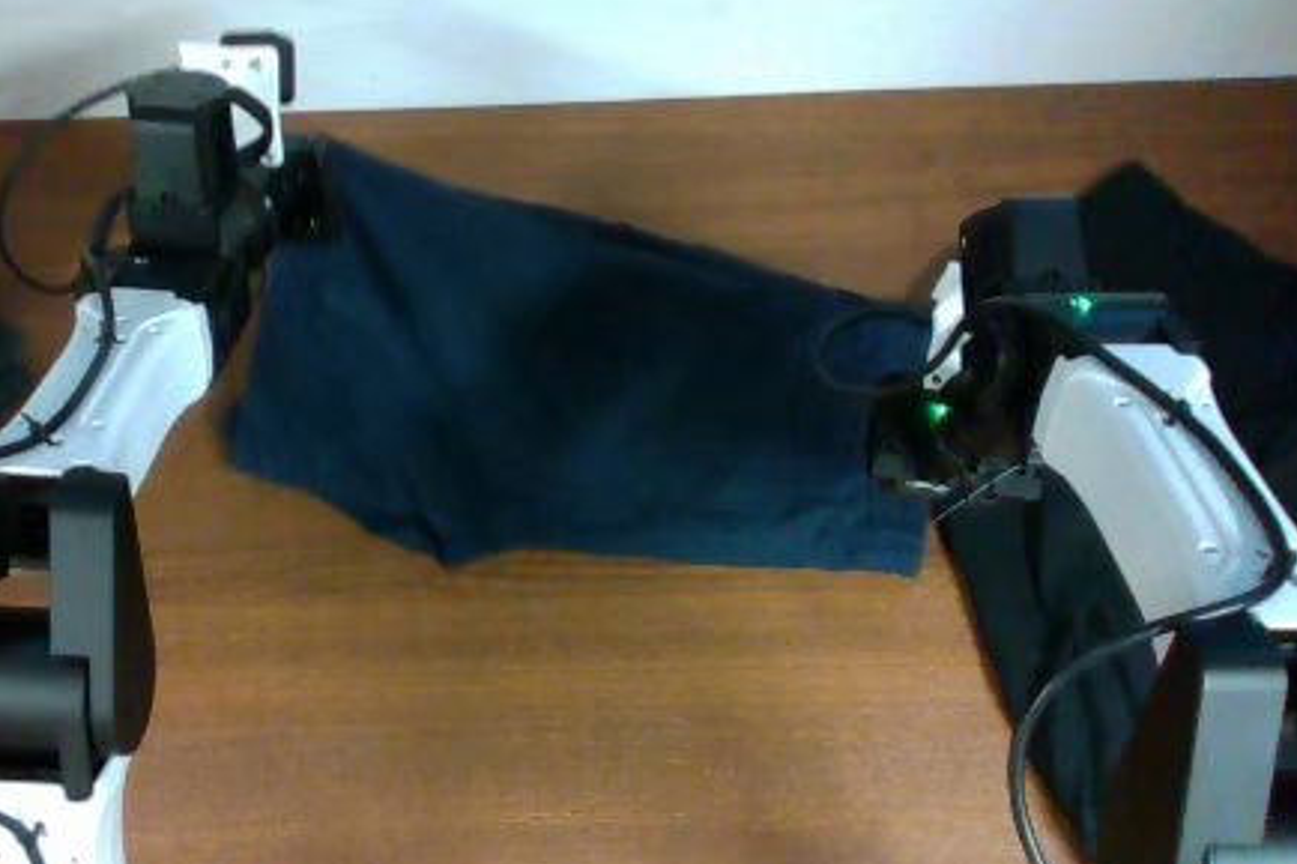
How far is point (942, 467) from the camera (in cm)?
79.4
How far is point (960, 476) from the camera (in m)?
0.794
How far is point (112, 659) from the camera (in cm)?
55.7
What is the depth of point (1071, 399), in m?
0.604
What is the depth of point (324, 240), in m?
0.886
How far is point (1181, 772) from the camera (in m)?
0.471
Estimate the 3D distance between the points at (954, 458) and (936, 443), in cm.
1.4
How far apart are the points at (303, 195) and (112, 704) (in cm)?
42.0
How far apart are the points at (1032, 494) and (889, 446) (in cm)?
9.0
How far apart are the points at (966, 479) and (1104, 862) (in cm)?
31.1
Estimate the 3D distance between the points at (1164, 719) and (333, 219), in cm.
58.2
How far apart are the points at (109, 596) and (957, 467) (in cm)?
48.3
